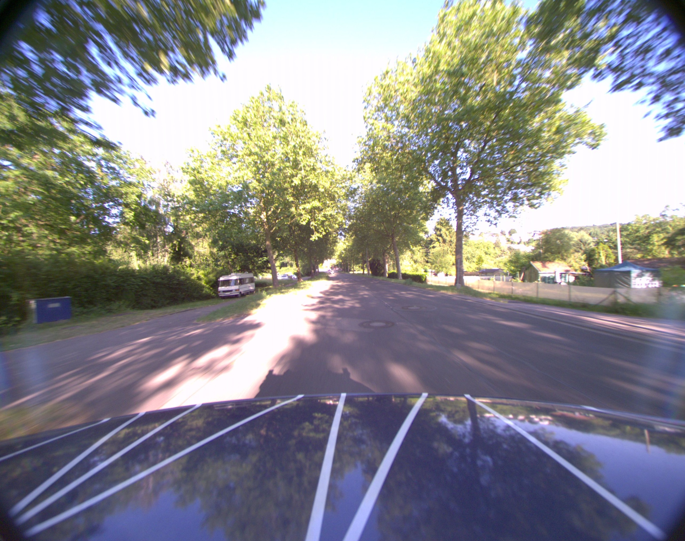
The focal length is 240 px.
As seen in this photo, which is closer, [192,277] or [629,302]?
[629,302]

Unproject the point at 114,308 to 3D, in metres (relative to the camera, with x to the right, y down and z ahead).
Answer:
(-14.36, 2.20, 15.06)

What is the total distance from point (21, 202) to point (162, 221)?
845 centimetres

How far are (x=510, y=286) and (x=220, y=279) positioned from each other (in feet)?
91.9

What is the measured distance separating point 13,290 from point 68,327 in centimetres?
252

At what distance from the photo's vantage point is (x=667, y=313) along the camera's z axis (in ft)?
37.4

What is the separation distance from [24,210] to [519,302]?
29026 mm

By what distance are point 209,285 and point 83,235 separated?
39.7 ft

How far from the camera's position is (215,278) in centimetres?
2699

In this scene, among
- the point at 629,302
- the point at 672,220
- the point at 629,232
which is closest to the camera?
the point at 629,302

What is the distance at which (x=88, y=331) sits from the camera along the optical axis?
36.6 ft

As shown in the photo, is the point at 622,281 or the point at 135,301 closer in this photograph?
the point at 135,301

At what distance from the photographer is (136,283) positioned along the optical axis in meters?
17.2

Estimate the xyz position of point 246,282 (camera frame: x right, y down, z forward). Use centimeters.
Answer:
(-1130, 110, 2786)

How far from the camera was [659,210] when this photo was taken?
3501 centimetres

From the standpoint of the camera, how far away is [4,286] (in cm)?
1030

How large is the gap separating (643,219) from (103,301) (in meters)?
64.6

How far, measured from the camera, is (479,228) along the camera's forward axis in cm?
1856

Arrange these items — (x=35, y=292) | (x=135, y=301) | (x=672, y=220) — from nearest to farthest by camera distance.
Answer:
(x=35, y=292) < (x=135, y=301) < (x=672, y=220)

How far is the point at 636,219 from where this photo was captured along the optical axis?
35737mm

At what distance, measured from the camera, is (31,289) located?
11279 mm

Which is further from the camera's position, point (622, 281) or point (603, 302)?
point (622, 281)

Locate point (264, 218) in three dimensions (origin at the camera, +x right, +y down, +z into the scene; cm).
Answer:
(-726, -500, 2192)
